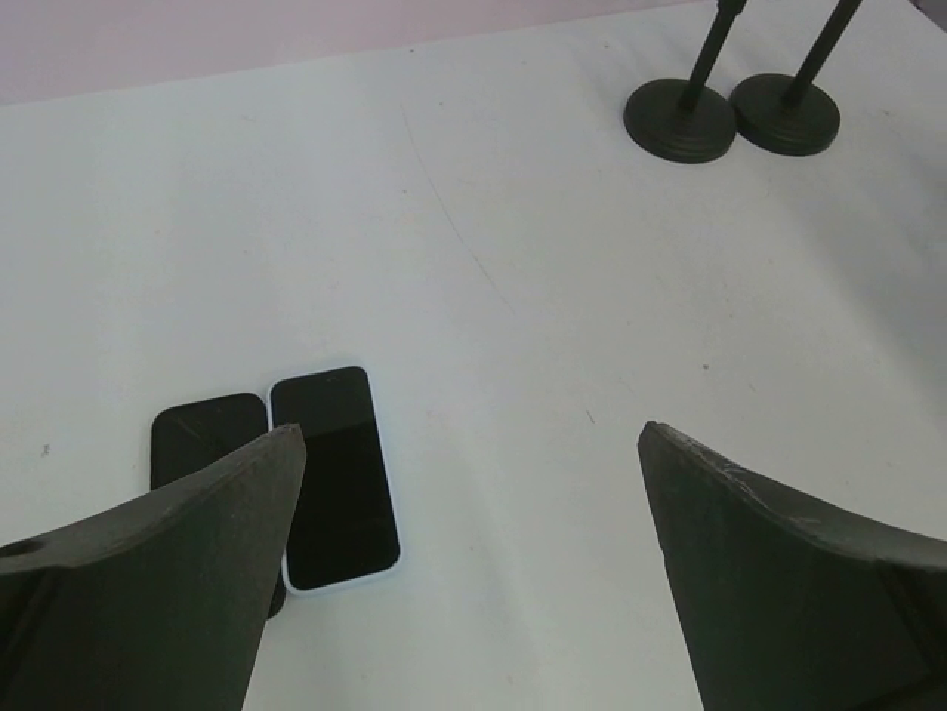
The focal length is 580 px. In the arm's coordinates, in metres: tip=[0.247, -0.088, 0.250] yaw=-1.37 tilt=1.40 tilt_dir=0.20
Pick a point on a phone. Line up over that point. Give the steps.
Phone: pixel (344, 533)
Where the gripper would land: (460, 581)
Error right in the picture ≈ -0.074 m
Error up in the picture ≈ 0.026 m
Picture right, in the arm's axes = (cos(yaw), sin(yaw)) = (cos(-1.37), sin(-1.37)) = (0.199, -0.980)
Picture up, in the arm's axes = (-sin(yaw), cos(yaw)) = (0.980, 0.199)
Move = error right × picture right + error up × picture up = -0.074 × (0.199, -0.980) + 0.026 × (0.980, 0.199) = (0.011, 0.078) m
New position = tip + move = (0.247, -0.088) + (0.011, 0.078) = (0.258, -0.010) m
Distance to move = √(0.011² + 0.078²) = 0.079 m
Lined up before moving (within 0.02 m)? 0.079 ≥ 0.02, so no
